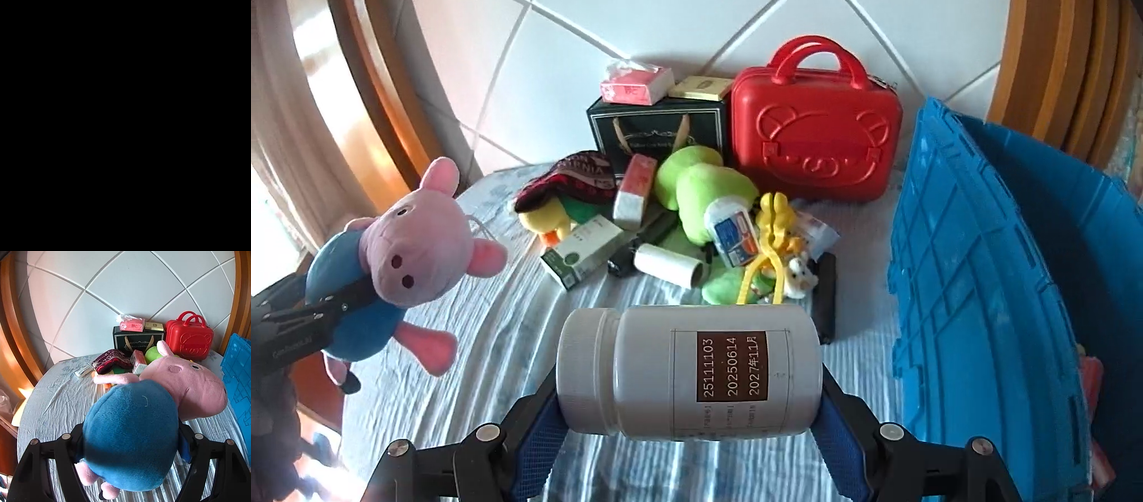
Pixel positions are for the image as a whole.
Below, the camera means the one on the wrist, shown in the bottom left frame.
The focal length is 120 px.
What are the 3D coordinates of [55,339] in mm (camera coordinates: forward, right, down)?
(674, -477, -252)

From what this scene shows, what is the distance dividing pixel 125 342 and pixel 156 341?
0.17 metres

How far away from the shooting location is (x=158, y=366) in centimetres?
13.0

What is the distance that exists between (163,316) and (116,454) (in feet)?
2.55

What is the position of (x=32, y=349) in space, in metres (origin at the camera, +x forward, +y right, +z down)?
(0.610, -0.639, -0.189)

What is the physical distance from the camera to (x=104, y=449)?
6.7cm

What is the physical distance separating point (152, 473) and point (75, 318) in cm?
76.3

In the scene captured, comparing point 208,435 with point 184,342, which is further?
point 184,342

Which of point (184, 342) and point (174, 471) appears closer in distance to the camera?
point (174, 471)

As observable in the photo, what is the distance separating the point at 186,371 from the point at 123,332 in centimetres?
53.9

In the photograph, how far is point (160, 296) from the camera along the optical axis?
569mm

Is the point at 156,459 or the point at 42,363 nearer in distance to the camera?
the point at 156,459

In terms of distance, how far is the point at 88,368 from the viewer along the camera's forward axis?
0.65m

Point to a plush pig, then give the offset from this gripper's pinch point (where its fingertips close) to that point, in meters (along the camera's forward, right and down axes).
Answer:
(186, 386), offset (-0.027, 0.051, -0.031)

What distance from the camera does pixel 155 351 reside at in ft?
1.89

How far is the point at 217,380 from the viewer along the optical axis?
102mm

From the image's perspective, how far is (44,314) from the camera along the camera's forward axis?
53.9 cm

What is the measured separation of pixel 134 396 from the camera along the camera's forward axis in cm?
8.6
